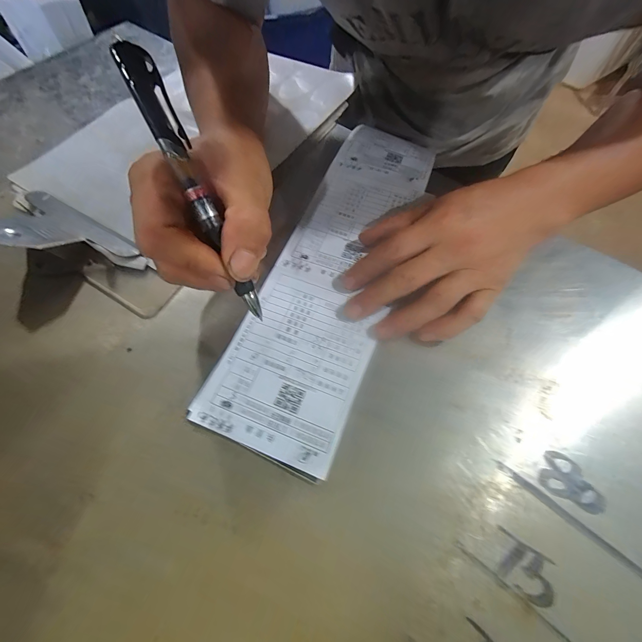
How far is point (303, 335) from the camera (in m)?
0.239
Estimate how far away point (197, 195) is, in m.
0.147
